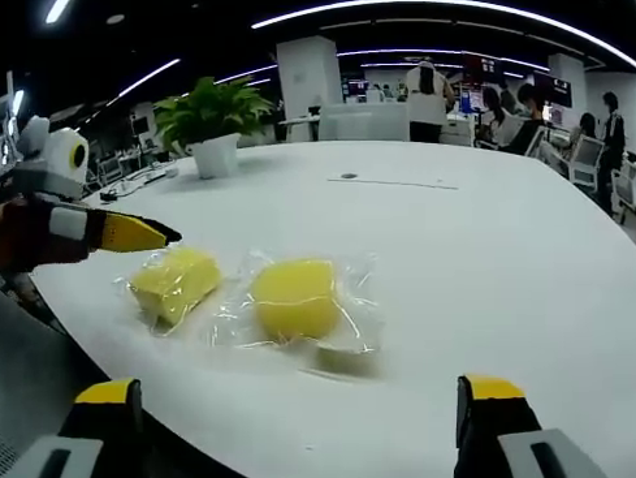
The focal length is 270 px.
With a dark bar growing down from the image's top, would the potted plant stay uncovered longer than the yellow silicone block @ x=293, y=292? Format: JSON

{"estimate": "no"}

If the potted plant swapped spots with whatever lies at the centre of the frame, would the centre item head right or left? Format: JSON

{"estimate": "left"}

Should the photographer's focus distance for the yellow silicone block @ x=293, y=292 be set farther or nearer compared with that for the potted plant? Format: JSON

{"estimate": "nearer"}

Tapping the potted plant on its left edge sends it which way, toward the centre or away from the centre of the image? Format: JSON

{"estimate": "toward the centre"}

